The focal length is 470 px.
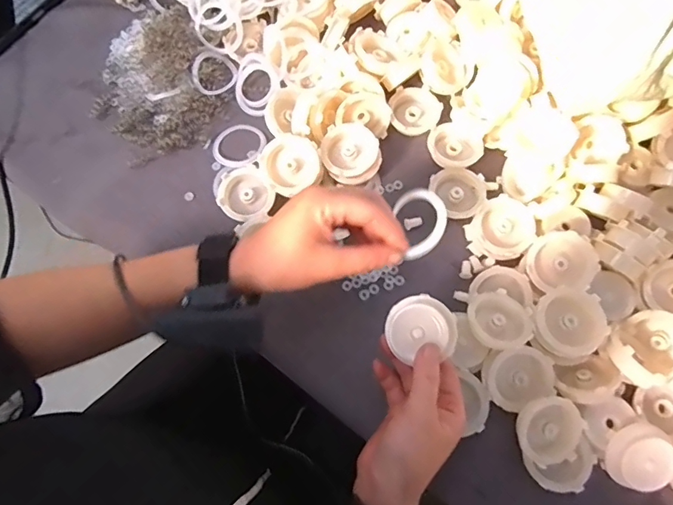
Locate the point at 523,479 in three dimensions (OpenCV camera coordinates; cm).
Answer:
(15.2, 18.4, 38.4)

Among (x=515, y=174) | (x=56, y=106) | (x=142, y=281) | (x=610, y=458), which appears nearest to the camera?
(x=142, y=281)

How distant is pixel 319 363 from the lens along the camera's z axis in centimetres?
43.1

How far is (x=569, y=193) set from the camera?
44.1 centimetres

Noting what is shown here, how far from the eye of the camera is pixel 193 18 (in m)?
0.515

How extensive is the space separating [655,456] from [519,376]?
0.375 ft

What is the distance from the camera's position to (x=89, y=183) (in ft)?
1.624

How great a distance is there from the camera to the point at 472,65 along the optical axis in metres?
0.494

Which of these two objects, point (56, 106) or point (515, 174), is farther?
point (56, 106)

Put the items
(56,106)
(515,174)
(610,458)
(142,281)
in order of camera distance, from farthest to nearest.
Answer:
(56,106) → (515,174) → (610,458) → (142,281)

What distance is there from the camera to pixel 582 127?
448mm

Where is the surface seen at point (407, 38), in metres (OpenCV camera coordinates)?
(0.076, -0.229, 0.507)

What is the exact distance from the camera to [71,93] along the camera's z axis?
0.536 m

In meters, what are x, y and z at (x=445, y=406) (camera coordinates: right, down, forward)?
(0.079, 0.111, 0.340)

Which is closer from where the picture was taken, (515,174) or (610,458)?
(610,458)

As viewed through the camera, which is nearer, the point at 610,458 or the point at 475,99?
the point at 610,458

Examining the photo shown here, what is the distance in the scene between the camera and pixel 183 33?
0.506m

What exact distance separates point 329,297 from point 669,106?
35.8 centimetres

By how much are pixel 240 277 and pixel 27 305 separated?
0.469ft

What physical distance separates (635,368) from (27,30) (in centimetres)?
72.3

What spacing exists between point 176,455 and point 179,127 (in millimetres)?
323

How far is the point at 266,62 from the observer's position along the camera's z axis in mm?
486

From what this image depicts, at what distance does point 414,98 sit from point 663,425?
0.379 metres
